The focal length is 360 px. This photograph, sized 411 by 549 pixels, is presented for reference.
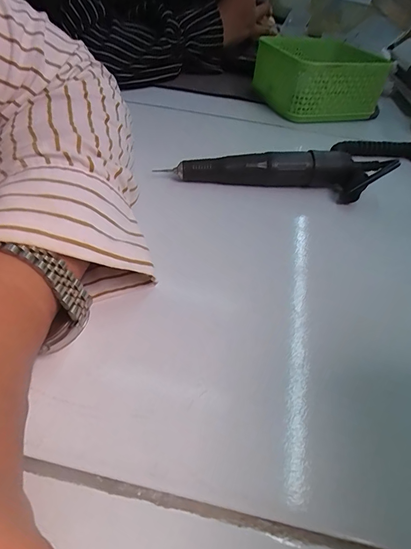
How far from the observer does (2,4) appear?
0.664ft

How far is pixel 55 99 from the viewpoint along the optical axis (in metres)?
0.220

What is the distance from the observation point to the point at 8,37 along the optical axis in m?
0.204

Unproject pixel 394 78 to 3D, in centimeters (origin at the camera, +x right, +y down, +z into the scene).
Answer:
(29.5, -30.5, 55.8)

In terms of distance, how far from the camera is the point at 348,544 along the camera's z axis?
13.0cm

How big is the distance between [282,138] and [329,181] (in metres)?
0.147

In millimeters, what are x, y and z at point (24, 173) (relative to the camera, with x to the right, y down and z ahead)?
(-87, -48, 172)

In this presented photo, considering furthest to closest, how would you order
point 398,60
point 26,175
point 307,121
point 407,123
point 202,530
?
point 398,60
point 407,123
point 307,121
point 26,175
point 202,530

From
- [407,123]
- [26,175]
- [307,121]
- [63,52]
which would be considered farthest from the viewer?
[407,123]

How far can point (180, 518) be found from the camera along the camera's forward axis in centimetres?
13.2

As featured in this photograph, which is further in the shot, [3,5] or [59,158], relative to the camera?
[3,5]

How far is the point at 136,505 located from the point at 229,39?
73.3 cm

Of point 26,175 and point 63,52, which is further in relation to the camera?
point 63,52

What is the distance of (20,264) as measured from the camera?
0.460 ft

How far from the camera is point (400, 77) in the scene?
21.69 inches

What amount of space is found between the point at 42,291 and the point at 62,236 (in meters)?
0.026

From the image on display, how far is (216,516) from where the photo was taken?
0.132 metres

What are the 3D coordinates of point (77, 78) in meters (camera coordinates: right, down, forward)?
(-0.086, -0.131, 0.241)

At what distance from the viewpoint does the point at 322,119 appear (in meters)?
0.439

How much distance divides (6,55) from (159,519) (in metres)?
0.247

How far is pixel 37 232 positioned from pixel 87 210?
31 millimetres

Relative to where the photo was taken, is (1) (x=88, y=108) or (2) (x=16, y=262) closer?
(2) (x=16, y=262)

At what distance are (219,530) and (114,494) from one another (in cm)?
4.1
